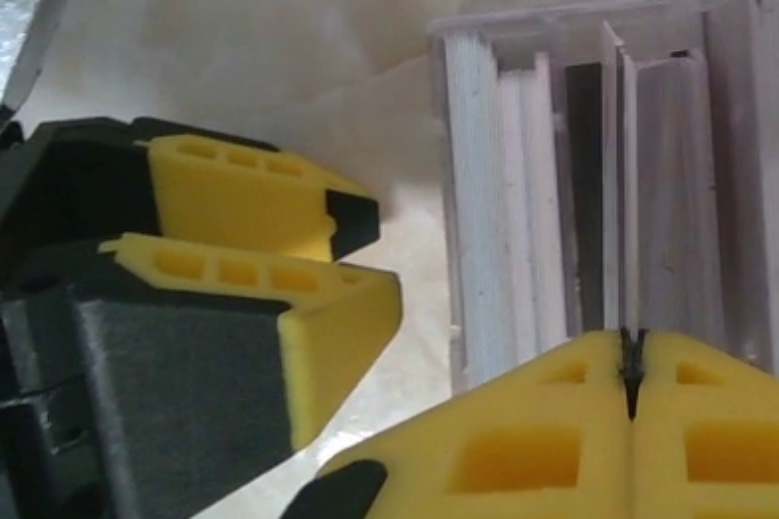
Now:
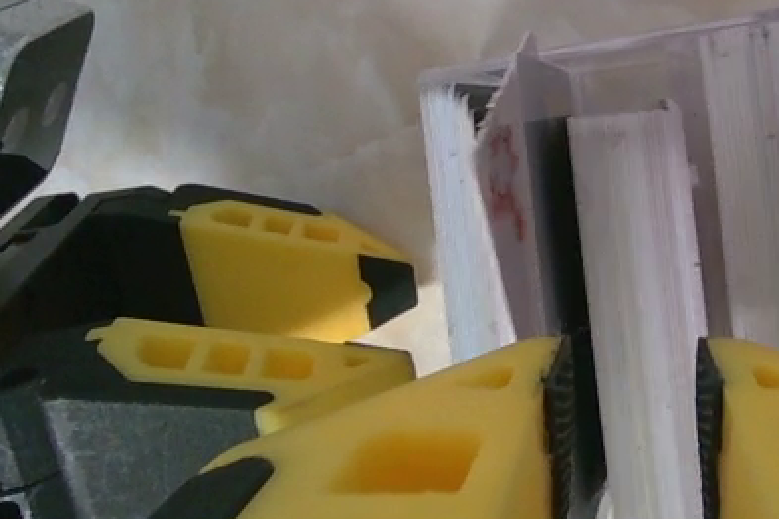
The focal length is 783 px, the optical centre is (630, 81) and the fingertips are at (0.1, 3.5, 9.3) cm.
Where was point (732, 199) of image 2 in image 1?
[770, 129]
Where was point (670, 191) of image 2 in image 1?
[695, 127]
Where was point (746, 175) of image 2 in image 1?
out of view
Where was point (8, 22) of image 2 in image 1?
out of view
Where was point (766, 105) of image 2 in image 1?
out of view
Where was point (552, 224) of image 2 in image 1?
[572, 160]
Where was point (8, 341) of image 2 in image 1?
[14, 252]
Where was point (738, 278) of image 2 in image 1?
[771, 192]
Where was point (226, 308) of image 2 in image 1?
[193, 231]
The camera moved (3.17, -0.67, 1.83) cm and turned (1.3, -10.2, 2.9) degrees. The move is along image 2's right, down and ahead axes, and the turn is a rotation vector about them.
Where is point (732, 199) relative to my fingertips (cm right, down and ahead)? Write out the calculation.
In image 1: (770, 129)
Lens distortion: small
With the camera's turn undone = (770, 129) rotated by (-1.3, 10.2, -2.9) degrees = (923, 139)
Shift in x = 923 - 732 = 191 px
Pixels from centre = 923 - 630 = 293 px
Depth = (focal length * move right - pixels from centre * move ahead) / shift = (783 * 3.17 - 293 * 1.83) / 191 = (2482.11 - 536.19) / 191 = 1945.92 / 191 = 10.2 cm
Right of the camera = (x - centre x) * depth / focal length = (732 - 630) * 10.2 / 783 = 1.3 cm
Down from the camera = (y - centre y) * depth / focal length = (199 - 81) * 10.2 / 783 = 1.5 cm
Offset = (right, down, depth) - fingertips = (1.3, 1.5, 10.2) - (0.1, 3.5, 9.3) = (1.2, -2.0, 0.9) cm
Would closing now pinch that exact spot? no
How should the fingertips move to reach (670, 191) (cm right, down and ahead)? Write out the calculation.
In image 1: (695, 127)
Lens distortion: small
With the camera's turn undone = (695, 127) rotated by (-1.3, 10.2, -2.9) degrees = (842, 140)
Shift in x = 842 - 670 = 172 px
Pixels from centre = 842 - 630 = 212 px
Depth = (focal length * move right - pixels from centre * move ahead) / shift = (783 * 3.17 - 212 * 1.83) / 172 = (2482.11 - 387.96) / 172 = 2094.15 / 172 = 12.2 cm
Right of the camera = (x - centre x) * depth / focal length = (670 - 630) * 12.2 / 783 = 0.6 cm
Down from the camera = (y - centre y) * depth / focal length = (191 - 81) * 12.2 / 783 = 1.7 cm
Offset = (right, down, depth) - fingertips = (0.6, 1.7, 12.2) - (0.1, 3.5, 9.3) = (0.5, -1.8, 2.9) cm
Would closing now pinch that exact spot? no
